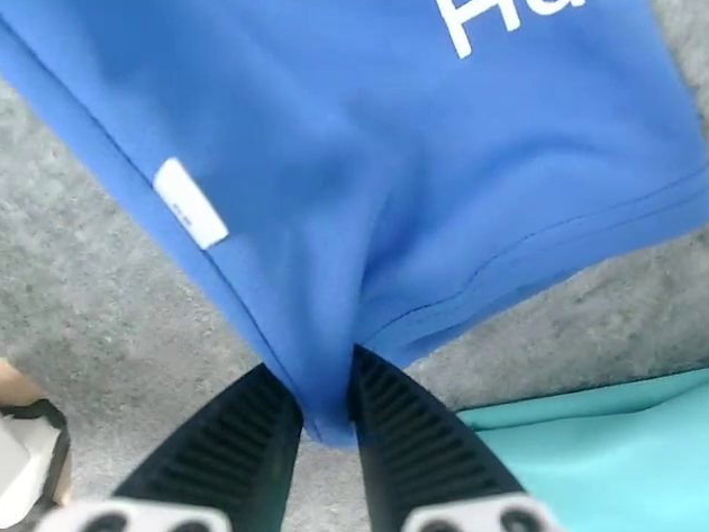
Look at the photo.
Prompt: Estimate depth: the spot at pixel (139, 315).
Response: 19.3 centimetres

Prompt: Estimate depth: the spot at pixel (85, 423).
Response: 21.8 centimetres

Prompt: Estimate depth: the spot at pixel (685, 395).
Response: 17.5 centimetres

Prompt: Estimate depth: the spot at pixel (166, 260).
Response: 18.2 centimetres

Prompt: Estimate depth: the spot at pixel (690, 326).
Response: 17.9 centimetres

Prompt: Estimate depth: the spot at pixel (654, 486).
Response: 18.5 centimetres

